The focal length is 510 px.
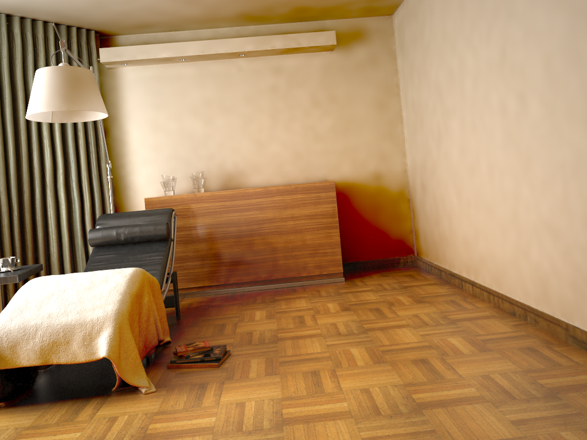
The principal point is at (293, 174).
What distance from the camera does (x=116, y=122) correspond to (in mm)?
4839

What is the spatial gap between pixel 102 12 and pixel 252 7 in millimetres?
1260

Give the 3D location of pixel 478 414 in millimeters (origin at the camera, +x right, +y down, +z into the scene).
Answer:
(665, 864, 1822)

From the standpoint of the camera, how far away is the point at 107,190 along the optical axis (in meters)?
4.58

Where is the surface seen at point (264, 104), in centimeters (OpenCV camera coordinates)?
(-28, -68, 491)

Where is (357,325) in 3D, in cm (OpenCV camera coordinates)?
(39, 92, 309)

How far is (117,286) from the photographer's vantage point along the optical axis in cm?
255

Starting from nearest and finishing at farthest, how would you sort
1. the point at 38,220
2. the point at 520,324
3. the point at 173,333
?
the point at 520,324 → the point at 173,333 → the point at 38,220

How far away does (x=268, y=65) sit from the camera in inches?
194

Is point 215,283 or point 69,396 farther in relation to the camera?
point 215,283

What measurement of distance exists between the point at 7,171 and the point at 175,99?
158 centimetres

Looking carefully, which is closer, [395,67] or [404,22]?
[404,22]

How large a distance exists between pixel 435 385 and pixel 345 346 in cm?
67

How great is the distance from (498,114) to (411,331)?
1.36 meters

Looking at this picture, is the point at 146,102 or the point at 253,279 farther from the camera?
the point at 146,102

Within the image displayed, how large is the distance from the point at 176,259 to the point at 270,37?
2.19m

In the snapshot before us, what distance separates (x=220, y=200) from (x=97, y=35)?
6.52 ft

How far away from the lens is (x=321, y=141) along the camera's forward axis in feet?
16.2

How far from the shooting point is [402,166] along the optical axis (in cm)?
496

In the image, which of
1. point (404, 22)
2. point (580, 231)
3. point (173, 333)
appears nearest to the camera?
point (580, 231)

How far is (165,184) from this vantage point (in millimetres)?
4503

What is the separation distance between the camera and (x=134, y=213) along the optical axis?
3863 mm

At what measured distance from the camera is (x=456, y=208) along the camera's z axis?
3780 mm
